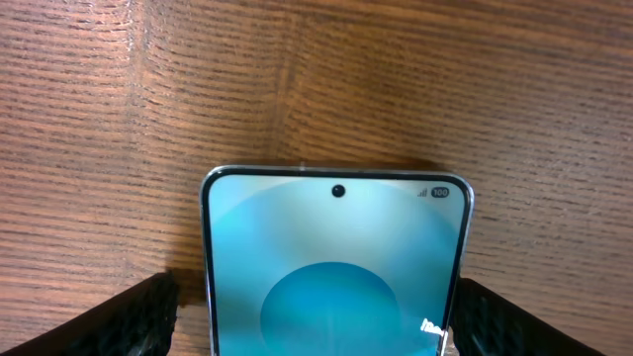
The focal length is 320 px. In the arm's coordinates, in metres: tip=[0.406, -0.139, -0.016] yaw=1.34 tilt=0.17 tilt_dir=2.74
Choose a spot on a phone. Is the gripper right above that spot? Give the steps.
Phone: at (334, 241)
Going straight down, the gripper lands at: (314, 292)
Error right in the picture: about 0.005 m
Error up in the picture: about 0.019 m
Picture right, in the arm's axes = (cos(yaw), sin(yaw)) = (cos(1.34), sin(1.34)) = (0.229, 0.973)
Picture up, in the arm's axes = (-sin(yaw), cos(yaw)) = (-0.973, 0.229)
Move = error right * picture right + error up * picture up = 0.005 * (0.229, 0.973) + 0.019 * (-0.973, 0.229) = (-0.017, 0.009) m
Goal = tip + move = (0.406, -0.139) + (-0.017, 0.009) = (0.389, -0.130) m
Length of the move = sqrt((-0.017)^2 + 0.009^2) = 0.019 m
Lined up (within 0.02 m)? 0.019 < 0.02, so yes
